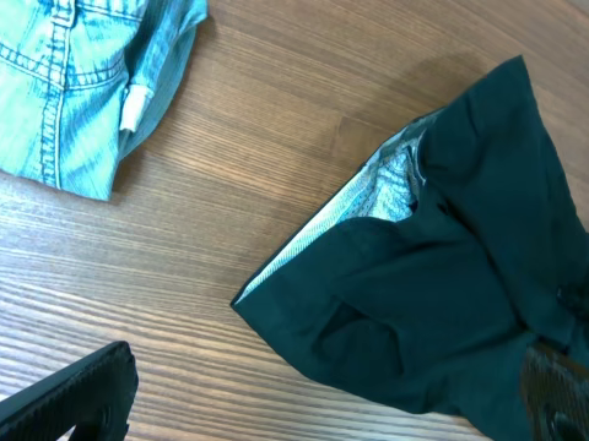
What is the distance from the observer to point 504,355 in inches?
16.11

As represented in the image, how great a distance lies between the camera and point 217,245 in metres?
0.348

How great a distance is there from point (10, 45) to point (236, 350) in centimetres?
26.7

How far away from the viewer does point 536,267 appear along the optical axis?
1.329 feet

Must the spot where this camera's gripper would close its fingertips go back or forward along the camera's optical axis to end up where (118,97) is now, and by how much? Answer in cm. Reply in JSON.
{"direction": "forward", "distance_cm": 18.9}

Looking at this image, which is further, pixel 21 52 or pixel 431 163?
pixel 431 163

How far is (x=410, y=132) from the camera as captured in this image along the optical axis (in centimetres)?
39.9

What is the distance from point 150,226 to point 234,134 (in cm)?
10.6

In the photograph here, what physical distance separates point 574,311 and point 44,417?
1.571 feet

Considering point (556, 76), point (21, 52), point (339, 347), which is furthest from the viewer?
point (556, 76)

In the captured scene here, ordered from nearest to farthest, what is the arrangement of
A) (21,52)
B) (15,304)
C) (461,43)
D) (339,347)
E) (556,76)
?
(21,52) → (15,304) → (339,347) → (461,43) → (556,76)

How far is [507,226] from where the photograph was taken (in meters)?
0.398

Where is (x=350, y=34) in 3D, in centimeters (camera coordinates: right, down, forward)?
(5.7, -18.8, 39.8)

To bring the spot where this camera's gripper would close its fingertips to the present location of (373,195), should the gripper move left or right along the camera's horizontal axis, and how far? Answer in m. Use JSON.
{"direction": "right", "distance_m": 0.069}

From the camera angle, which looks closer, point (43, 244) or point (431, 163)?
point (43, 244)

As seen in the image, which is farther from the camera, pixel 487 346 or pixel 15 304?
pixel 487 346

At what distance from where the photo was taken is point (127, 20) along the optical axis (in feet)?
0.880

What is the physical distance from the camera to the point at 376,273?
0.371 meters

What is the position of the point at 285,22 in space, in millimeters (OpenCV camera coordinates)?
(-8, -188, 378)

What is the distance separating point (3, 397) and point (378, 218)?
1.063 feet

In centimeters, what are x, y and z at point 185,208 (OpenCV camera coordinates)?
(-9.0, -1.0, 34.3)

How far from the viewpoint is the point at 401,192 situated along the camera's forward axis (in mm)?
386

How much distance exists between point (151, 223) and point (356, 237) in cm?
17.8

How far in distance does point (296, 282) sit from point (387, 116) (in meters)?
0.194

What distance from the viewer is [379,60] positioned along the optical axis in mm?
406

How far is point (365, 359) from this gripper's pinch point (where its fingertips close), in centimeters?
29.7

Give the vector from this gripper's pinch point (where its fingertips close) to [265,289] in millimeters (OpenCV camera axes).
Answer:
(-32, 26, 251)
